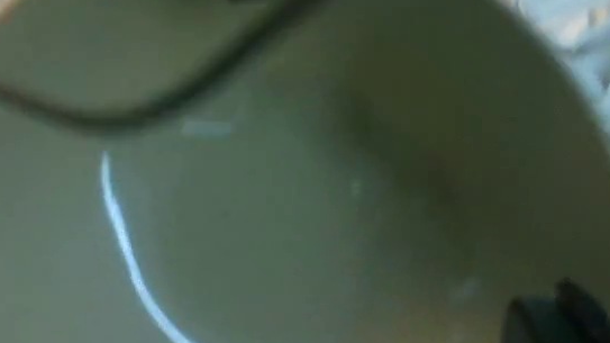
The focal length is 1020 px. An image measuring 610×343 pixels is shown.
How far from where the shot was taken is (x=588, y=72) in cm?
54.0

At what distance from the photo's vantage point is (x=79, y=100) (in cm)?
31.2

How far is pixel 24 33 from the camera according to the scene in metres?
0.297

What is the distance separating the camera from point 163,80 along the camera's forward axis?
32.1 cm

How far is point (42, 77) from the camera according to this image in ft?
0.998
